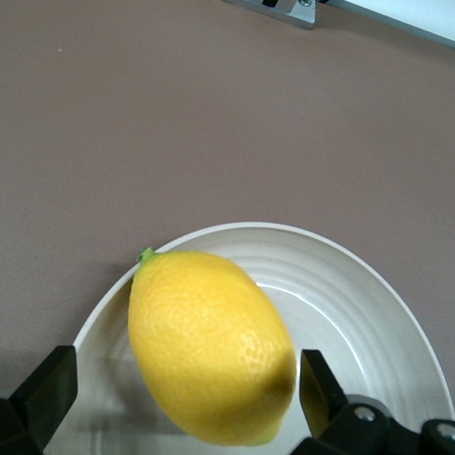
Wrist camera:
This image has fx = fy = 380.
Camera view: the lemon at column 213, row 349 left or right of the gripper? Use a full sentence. To reach the lemon at column 213, row 349, the hand has to go right.
